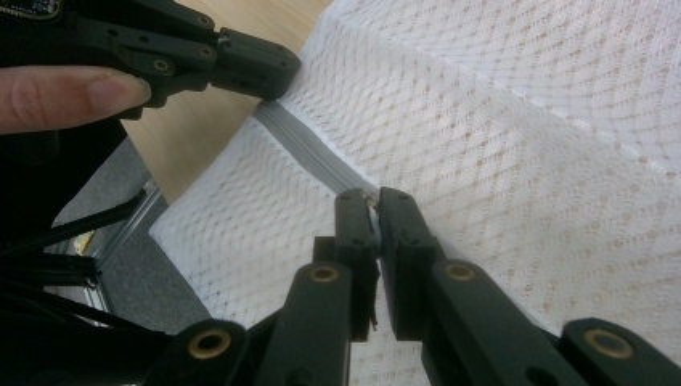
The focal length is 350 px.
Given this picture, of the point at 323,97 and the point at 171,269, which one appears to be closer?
the point at 323,97

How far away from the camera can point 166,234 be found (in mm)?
189

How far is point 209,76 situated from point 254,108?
35 mm

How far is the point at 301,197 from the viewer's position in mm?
164

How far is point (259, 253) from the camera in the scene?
0.16 meters

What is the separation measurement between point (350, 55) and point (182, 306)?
3.533 ft

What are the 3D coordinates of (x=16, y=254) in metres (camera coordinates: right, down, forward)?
(-0.975, 0.187, 1.047)

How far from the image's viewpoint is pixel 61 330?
27.2cm

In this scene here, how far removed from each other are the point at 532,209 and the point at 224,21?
8.79 inches

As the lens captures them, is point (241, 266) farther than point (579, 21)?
Yes

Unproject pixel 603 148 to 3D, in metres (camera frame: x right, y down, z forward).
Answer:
(0.088, -0.015, 0.115)

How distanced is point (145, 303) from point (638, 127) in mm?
1298

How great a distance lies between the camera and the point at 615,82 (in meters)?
0.12

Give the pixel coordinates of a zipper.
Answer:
(370, 200)

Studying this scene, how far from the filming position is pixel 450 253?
0.13 m

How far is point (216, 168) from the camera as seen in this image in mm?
190

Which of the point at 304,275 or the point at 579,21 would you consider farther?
the point at 579,21

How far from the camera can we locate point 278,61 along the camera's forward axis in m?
0.17
